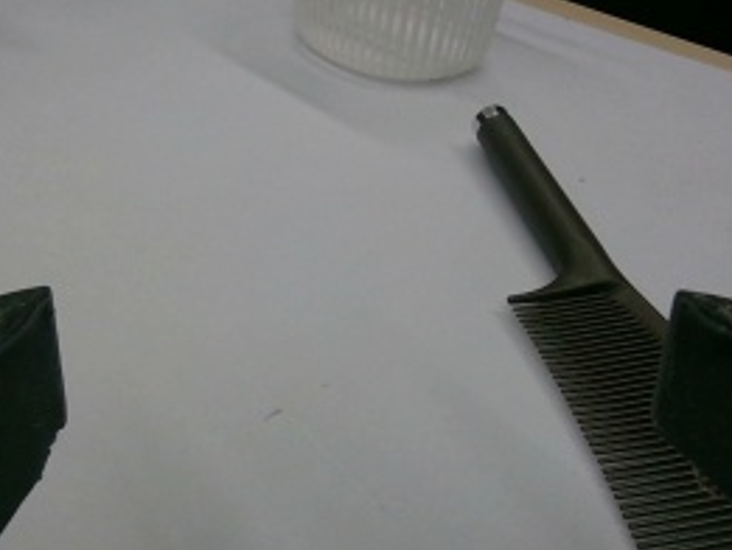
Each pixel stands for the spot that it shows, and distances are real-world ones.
Next, the distance between the spot at pixel <15, 455> and the spot at pixel <472, 455>. Roughly is fine.

about 0.14 m

Is the spot at pixel <192, 21> more remote from the camera than the thin handle located at <539, 195>? Return a boolean.

true

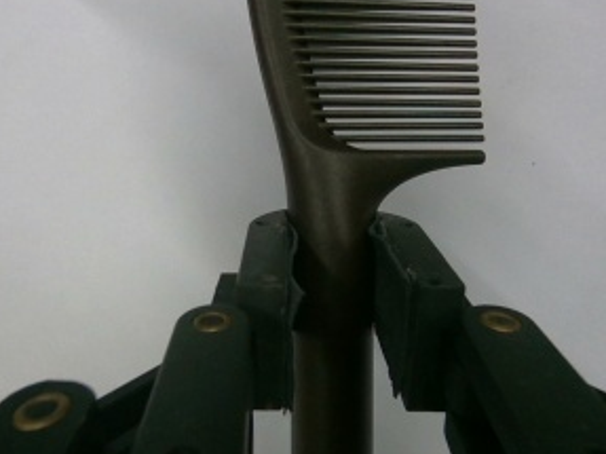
Next, the distance between the dark comb located at <374, 87> and the spot at pixel <66, 290>. Roughly is fine.

about 0.12 m

Is the spot at pixel <66, 290> more remote from the camera than the spot at pixel <288, 229>? Return a boolean.

true

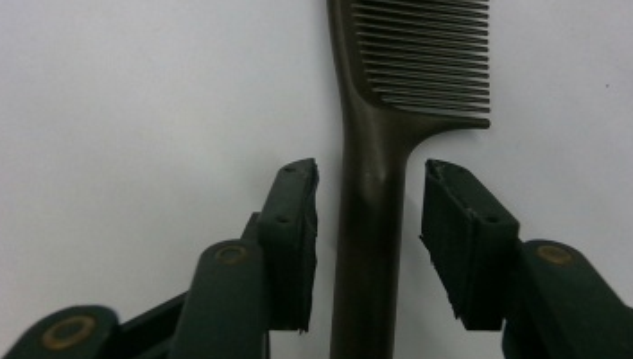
Next, the distance between the dark brown comb located at <425, 35> and the spot at pixel <440, 341>. Roughly is fine.

about 0.10 m

Is the dark brown comb located at <425, 35> more remote from the camera than the spot at pixel <556, 51>? Return a boolean.

false

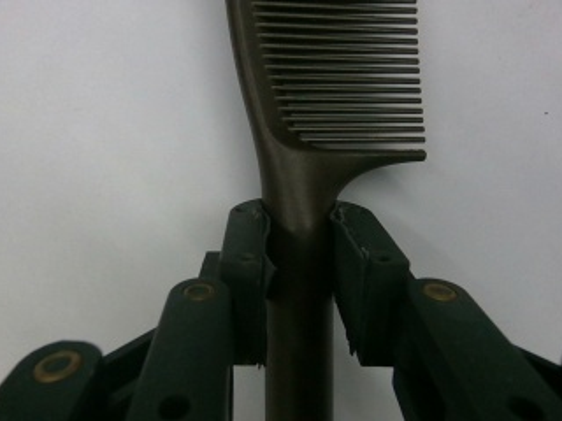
Next, the distance between the spot at pixel <425, 313> and the comb located at <339, 79>. Roughly is fine.

about 0.05 m

Is the comb located at <339, 79> more remote from the camera than the spot at pixel <180, 49>? Return a boolean.

false

